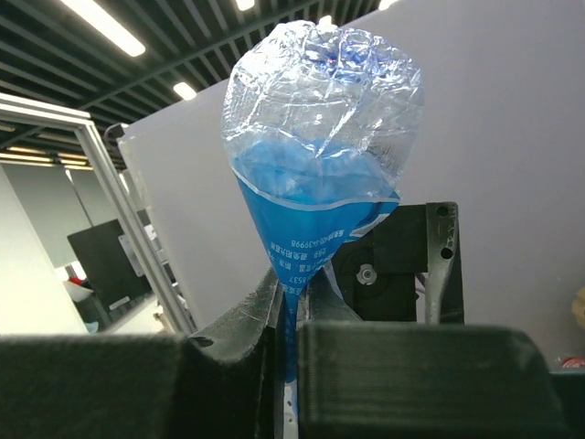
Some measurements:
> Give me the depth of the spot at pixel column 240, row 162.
112 millimetres
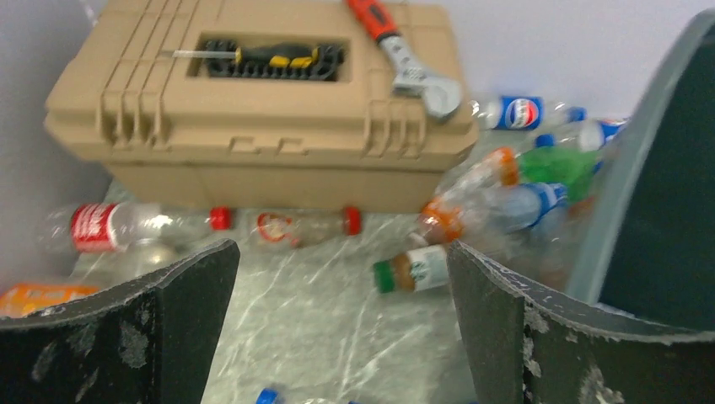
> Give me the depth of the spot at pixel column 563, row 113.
654 millimetres
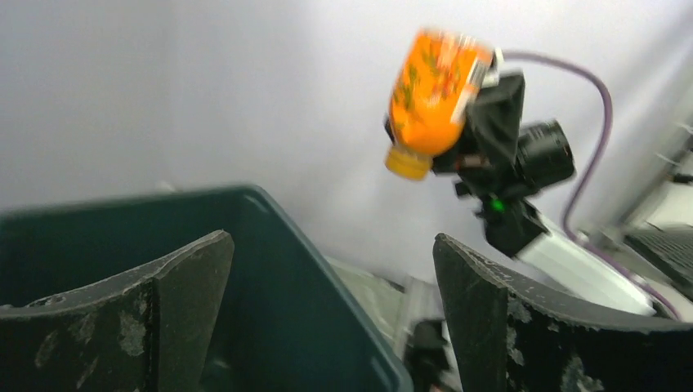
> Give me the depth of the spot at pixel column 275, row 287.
433 millimetres
